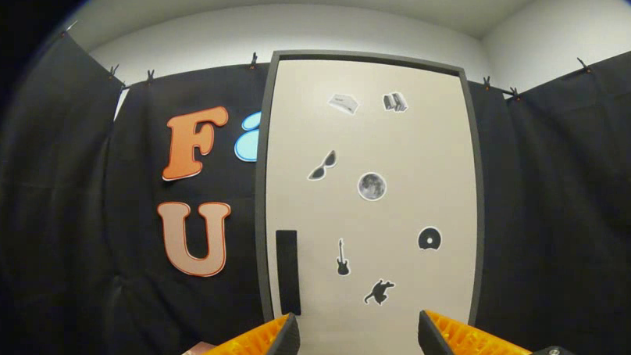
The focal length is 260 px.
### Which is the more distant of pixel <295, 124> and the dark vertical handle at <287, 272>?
pixel <295, 124>

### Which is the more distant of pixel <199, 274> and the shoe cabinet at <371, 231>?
pixel <199, 274>

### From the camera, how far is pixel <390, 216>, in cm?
roughly 36.3 centimeters

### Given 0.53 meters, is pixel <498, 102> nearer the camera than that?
no

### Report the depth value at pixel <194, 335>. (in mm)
roughly 771 millimeters

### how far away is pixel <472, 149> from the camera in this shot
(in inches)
roughly 15.2 inches

